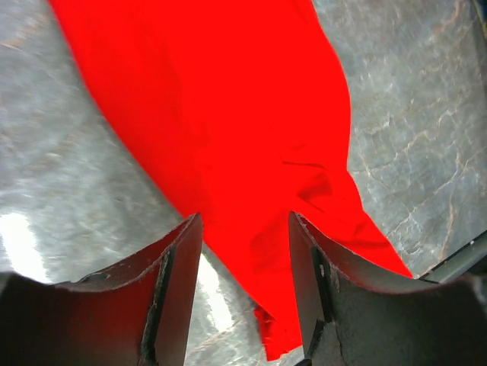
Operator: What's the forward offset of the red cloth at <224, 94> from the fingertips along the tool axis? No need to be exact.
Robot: Roughly 0.11m ahead of the tips.
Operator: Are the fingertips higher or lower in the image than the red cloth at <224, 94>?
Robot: The fingertips are lower in the image.
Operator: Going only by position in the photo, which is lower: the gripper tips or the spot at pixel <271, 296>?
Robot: The spot at pixel <271, 296> is lower in the photo.
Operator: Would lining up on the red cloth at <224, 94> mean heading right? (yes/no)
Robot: no
